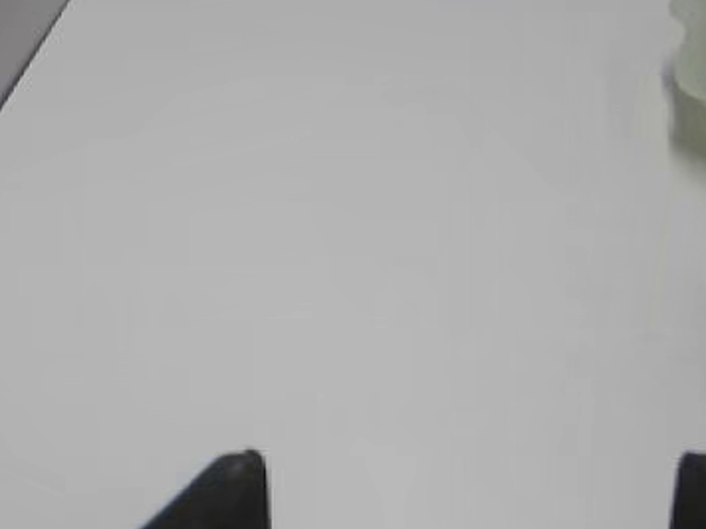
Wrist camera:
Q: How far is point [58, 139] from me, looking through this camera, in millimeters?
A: About 559 millimeters.
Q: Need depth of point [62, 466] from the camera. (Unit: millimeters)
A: About 413 millimeters.
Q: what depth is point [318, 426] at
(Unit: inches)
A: About 17 inches.
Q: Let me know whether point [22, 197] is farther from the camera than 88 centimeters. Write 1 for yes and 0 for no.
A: 0
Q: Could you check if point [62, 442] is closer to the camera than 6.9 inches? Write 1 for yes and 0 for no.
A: 0
